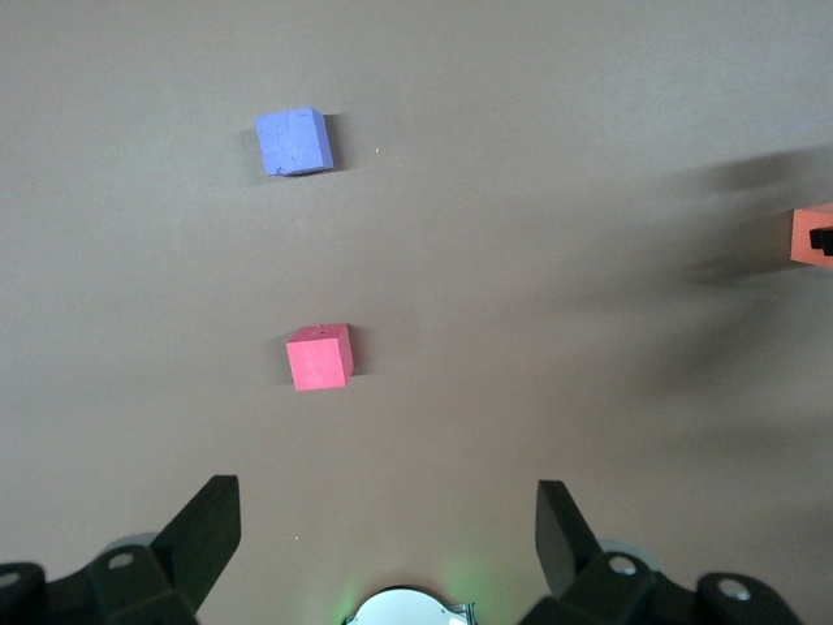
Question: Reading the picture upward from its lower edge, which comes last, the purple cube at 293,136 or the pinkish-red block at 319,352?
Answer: the purple cube

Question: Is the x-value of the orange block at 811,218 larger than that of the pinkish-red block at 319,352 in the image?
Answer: yes

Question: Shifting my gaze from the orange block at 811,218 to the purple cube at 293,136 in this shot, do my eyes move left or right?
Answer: left

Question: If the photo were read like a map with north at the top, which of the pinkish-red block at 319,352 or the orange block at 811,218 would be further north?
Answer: the orange block

